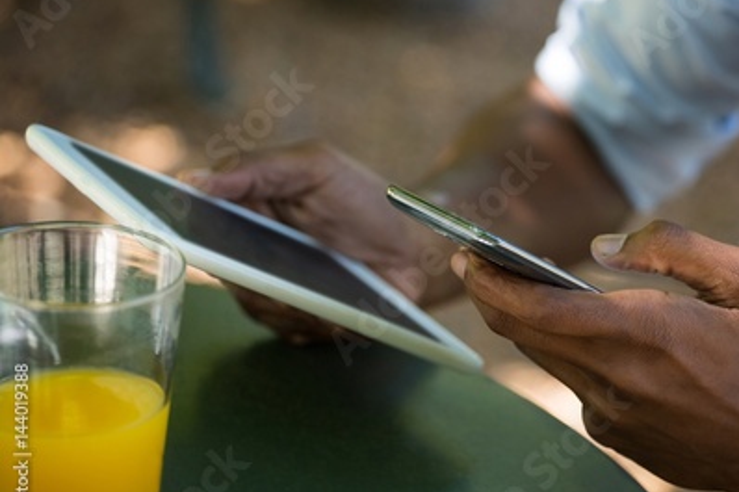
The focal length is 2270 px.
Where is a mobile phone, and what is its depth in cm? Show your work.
Pixel: (485, 242)
Edges: (387, 192), (600, 292)
Size in the image = sqrt((600 - 387)^2 + (292 - 192)^2) = 235 px
Actual size ≈ 9.4 cm
Distance from the camera = focal length * actual size / size in the image = 2270 * 9.4 / 235 = 90.8 cm
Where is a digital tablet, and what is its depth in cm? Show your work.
Pixel: (253, 251)
Edges: (26, 136), (479, 362)
Size in the image = sqrt((479 - 26)^2 + (362 - 136)^2) = 506 px
Actual size ≈ 23.0 cm
Distance from the camera = focal length * actual size / size in the image = 2270 * 23.0 / 506 = 103.2 cm
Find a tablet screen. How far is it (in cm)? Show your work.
Pixel: (249, 238)
Edges: (75, 145), (431, 335)
Size in the image = sqrt((431 - 75)^2 + (335 - 145)^2) = 404 px
Actual size ≈ 18.8 cm
Distance from the camera = focal length * actual size / size in the image = 2270 * 18.8 / 404 = 105.6 cm
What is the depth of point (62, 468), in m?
0.832
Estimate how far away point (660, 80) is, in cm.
137.7
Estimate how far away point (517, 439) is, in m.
1.053
